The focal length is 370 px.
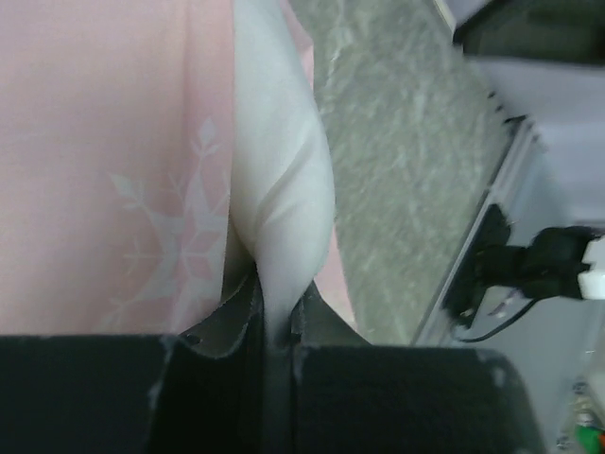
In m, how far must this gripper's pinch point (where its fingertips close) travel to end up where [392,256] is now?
0.342

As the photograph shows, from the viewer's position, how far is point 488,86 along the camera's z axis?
0.594 m

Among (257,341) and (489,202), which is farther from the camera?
(489,202)

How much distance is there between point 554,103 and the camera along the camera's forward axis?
610mm

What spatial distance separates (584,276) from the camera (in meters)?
0.423

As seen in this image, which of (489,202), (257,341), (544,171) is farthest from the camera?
(544,171)

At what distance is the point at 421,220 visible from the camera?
19.63 inches

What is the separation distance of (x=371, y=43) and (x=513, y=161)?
0.352 metres

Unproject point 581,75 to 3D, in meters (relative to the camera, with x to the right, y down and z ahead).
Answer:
(0.425, -0.233, 0.554)

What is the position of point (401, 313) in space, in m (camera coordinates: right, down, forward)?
(0.130, 0.109, 0.478)

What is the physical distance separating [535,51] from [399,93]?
277 mm

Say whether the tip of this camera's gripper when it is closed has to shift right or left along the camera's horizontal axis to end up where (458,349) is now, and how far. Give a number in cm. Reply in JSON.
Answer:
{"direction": "right", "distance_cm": 2.0}

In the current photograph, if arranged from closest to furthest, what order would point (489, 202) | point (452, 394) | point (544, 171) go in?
point (452, 394), point (489, 202), point (544, 171)

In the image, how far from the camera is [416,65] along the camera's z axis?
49.3 cm

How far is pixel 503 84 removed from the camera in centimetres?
62.8

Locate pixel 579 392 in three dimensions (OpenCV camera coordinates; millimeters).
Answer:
(593, 349, 781)

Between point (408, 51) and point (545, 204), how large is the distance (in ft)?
1.420

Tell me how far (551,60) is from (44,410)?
0.268m

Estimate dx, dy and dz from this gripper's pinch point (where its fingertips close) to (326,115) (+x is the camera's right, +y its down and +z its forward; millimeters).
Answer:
(34, -143, 259)

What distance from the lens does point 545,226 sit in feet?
2.300

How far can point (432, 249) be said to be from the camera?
20.15 inches

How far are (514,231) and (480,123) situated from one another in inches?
7.78

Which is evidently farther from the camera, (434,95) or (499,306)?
(499,306)

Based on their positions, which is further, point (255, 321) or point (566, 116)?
point (566, 116)

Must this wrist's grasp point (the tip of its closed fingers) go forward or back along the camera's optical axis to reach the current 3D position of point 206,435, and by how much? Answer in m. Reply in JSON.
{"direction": "back", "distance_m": 0.104}

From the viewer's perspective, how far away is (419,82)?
49.7 cm

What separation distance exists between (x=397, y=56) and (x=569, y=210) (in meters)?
0.548
